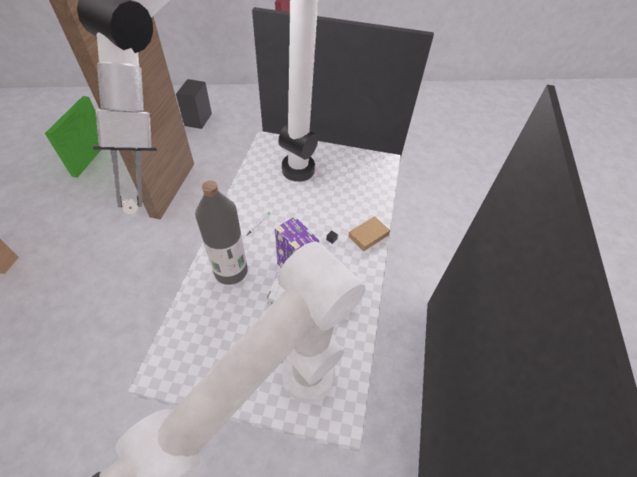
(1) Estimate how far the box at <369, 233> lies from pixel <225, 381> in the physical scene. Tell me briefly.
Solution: ~65.1cm
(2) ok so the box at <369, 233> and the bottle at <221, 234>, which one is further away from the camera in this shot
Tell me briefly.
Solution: The box is deeper.
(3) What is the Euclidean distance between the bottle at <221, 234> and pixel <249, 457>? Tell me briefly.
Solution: roughly 116.8cm
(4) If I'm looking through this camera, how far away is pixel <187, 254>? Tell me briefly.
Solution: 218.2cm or so.
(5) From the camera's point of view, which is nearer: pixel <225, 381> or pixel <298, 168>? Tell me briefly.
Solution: The nearer one is pixel <225, 381>.
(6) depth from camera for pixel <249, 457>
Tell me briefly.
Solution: Roughly 159.5cm from the viewpoint.
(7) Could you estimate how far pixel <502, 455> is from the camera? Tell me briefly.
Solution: Its depth is about 90.4cm.
